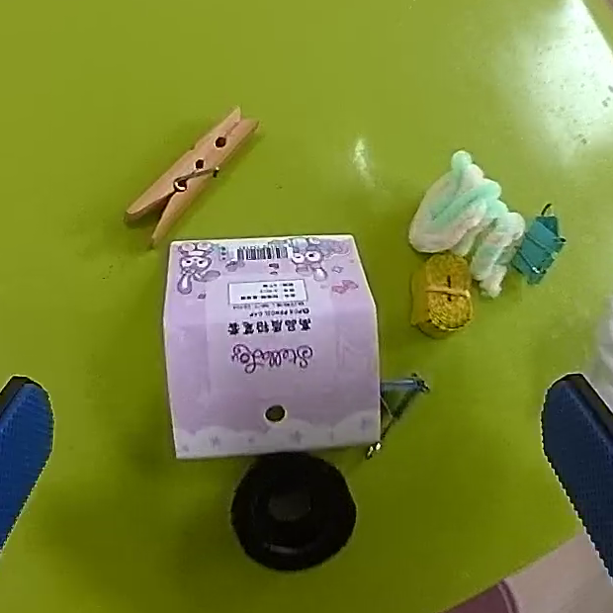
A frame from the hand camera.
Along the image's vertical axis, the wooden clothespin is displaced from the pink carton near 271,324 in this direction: up.
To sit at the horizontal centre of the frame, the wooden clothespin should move right.
